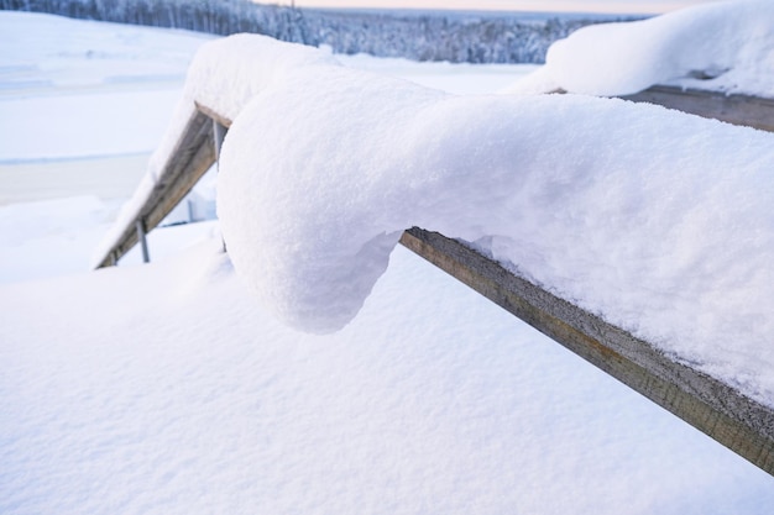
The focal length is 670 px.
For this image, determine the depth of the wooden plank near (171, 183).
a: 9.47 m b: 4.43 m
b
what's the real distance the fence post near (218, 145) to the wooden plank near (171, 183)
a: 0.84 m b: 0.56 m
a
